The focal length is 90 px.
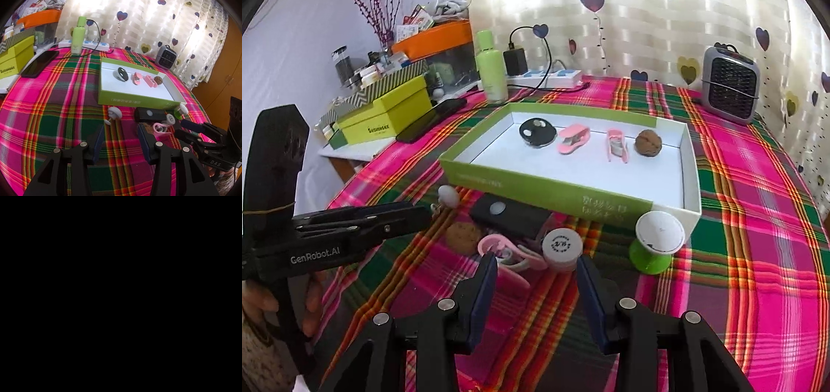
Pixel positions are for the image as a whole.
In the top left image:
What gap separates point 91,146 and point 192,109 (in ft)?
1.215

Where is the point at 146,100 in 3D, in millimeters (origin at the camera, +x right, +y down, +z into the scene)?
(50, -5, 179)

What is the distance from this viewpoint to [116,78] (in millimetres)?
246

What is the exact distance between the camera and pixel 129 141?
142 mm

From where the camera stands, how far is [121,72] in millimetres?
238

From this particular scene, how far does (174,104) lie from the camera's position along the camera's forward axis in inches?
8.31

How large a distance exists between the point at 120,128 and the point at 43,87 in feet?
0.620

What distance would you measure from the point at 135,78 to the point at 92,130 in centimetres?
18.2

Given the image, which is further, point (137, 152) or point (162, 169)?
point (137, 152)

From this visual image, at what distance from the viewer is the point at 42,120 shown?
0.112 metres

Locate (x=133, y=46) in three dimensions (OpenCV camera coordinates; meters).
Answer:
(0.087, -0.376, 0.530)

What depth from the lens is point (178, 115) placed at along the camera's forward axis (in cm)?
21.5

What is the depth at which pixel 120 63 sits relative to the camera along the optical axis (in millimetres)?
261

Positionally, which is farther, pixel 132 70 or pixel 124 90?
pixel 132 70

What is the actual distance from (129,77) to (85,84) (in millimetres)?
134

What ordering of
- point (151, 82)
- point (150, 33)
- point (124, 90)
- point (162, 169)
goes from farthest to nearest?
1. point (150, 33)
2. point (151, 82)
3. point (124, 90)
4. point (162, 169)

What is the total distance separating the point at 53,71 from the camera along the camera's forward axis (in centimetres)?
19.4
